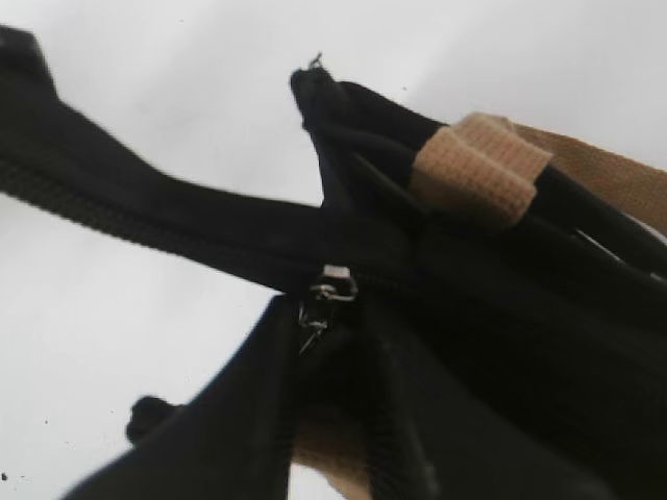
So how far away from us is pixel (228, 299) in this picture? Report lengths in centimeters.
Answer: 30.2
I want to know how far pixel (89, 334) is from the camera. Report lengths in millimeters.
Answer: 316
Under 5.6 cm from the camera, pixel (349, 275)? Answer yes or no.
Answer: no
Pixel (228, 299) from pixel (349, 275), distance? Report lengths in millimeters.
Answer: 204
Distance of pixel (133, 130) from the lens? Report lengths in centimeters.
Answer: 32.8
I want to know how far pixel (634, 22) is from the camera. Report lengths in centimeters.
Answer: 27.7
